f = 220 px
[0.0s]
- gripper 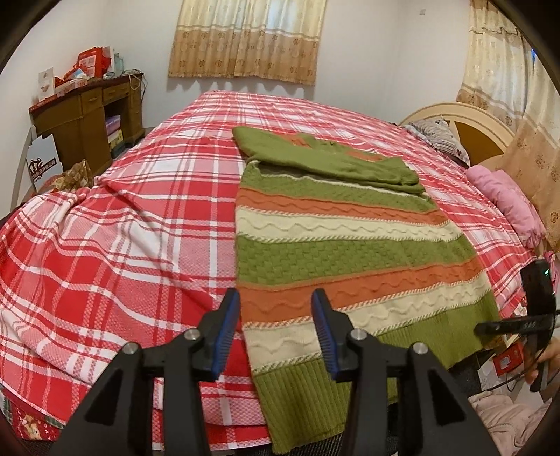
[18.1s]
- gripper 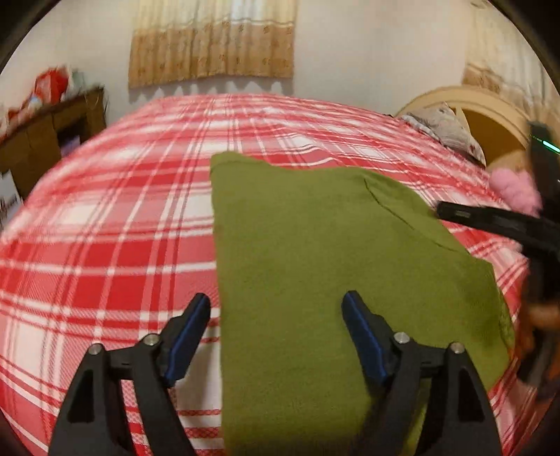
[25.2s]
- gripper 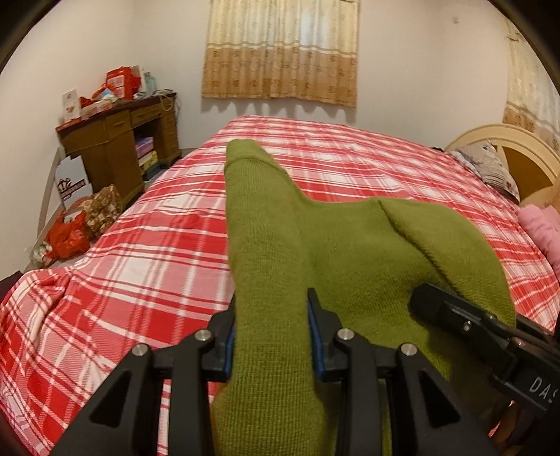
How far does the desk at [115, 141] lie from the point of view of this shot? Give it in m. 1.031
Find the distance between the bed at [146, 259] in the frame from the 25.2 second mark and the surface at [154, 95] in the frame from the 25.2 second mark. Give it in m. 1.968
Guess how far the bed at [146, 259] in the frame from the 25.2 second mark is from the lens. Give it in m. 0.240
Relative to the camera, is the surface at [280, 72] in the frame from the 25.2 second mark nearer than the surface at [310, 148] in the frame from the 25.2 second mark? No.
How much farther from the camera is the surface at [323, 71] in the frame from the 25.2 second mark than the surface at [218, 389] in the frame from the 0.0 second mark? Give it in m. 1.355
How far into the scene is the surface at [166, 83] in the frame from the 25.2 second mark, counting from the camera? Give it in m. 1.580
